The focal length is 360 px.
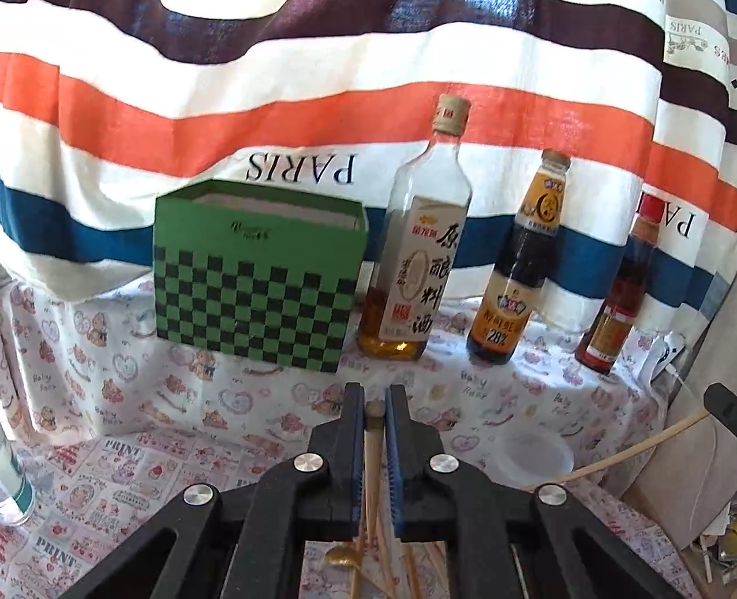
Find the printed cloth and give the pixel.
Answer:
(83, 500)

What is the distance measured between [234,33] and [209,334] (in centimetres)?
31.4

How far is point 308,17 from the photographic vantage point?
0.231 metres

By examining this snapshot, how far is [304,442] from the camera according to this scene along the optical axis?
1.191ft

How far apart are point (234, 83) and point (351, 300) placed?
22.4 cm

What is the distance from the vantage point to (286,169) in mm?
357

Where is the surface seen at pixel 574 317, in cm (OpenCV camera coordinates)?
(22.4, 1.9, 33.9)

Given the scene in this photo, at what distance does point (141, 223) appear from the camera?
311 mm

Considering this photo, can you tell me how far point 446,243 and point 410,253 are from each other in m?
0.037

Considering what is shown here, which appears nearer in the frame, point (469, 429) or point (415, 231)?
point (415, 231)

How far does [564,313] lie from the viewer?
13.55 inches

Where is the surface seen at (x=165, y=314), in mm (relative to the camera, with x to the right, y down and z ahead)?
(-180, 13, 279)

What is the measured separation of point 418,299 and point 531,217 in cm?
14.8

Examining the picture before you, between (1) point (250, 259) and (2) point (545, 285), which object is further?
(2) point (545, 285)

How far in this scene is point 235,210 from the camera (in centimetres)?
24.4

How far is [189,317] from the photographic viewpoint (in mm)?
280

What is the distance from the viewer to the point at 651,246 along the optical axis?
1.162 feet

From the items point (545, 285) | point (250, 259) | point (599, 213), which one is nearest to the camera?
point (250, 259)
